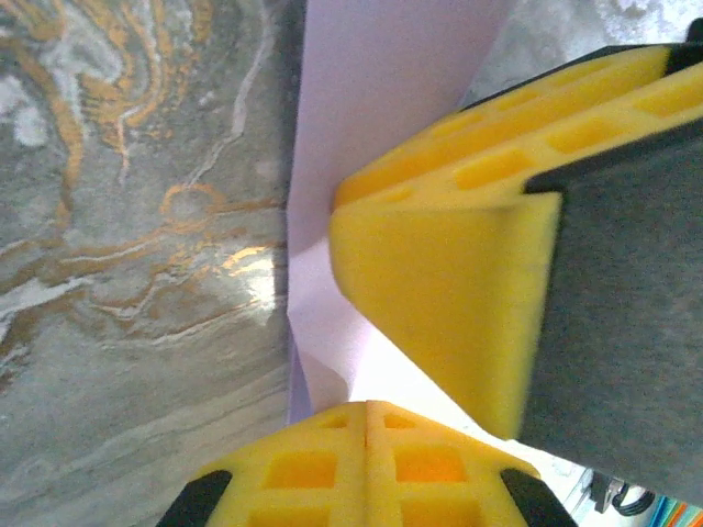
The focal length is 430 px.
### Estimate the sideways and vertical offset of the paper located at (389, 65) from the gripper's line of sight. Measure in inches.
Just 0.2 in right and 2.8 in up.

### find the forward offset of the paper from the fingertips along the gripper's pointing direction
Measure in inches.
Close to 0.8 in.

